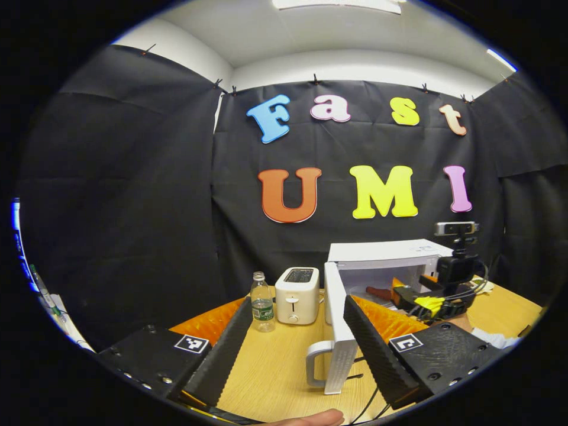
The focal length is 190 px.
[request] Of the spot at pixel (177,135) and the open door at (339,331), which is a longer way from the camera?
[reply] The spot at pixel (177,135)
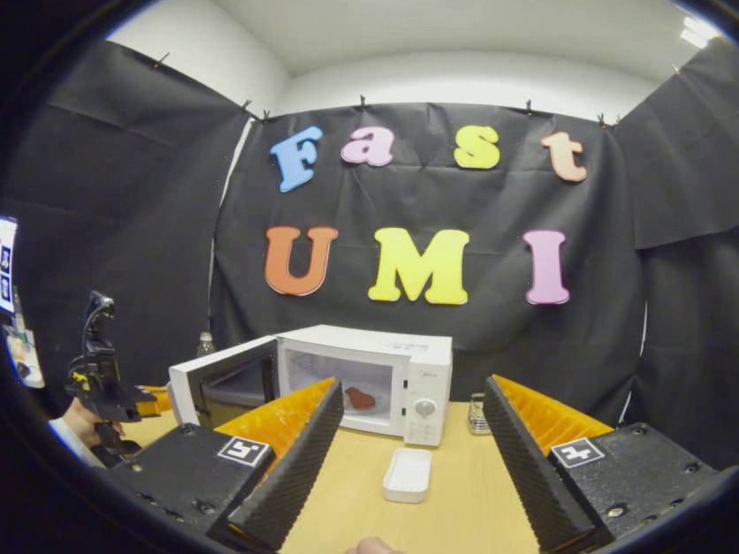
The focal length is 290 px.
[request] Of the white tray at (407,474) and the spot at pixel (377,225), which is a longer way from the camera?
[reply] The spot at pixel (377,225)
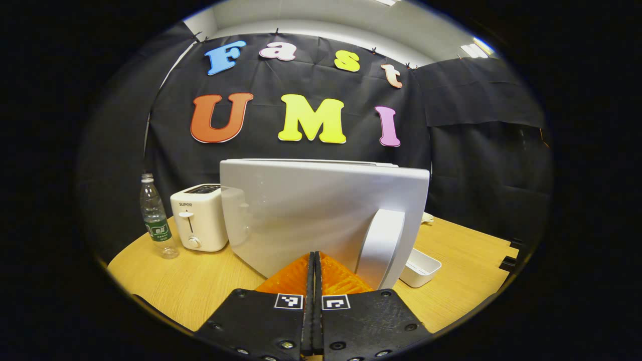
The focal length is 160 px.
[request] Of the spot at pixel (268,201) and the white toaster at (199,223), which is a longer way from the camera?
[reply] The white toaster at (199,223)
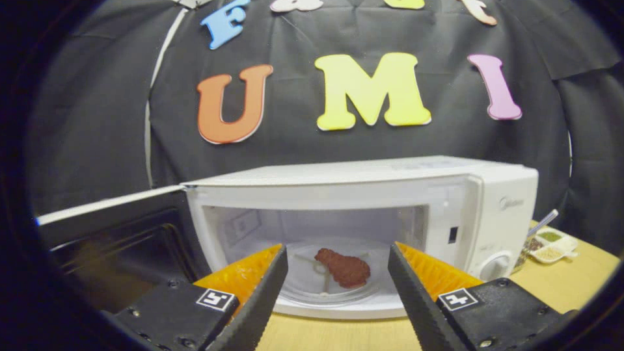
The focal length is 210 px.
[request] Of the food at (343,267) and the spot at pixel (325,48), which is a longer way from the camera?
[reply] The spot at pixel (325,48)
